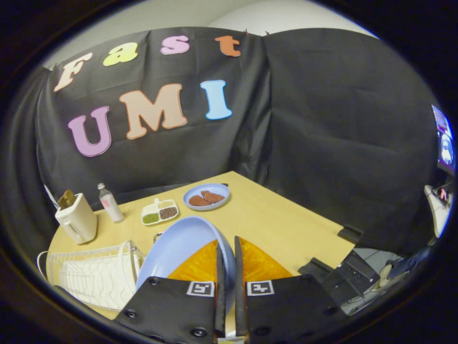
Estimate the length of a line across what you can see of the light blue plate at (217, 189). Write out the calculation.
True span ≈ 20.7 cm
Edge pixels: (183, 201), (229, 193)
Span in the image = √((229 − 183)² + (201 − 193)²) = 47 px
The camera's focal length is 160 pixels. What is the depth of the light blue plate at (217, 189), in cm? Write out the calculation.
Depth = focal length × true span ÷ span in the image = 160 × 20.7 ÷ 47 = 70.5 cm
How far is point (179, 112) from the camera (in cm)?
81.1
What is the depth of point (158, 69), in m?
0.648
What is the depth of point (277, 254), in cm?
36.7
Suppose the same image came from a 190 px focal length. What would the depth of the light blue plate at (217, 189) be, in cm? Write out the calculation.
Depth = focal length × true span ÷ span in the image = 190 × 20.7 ÷ 47 = 83.7 cm
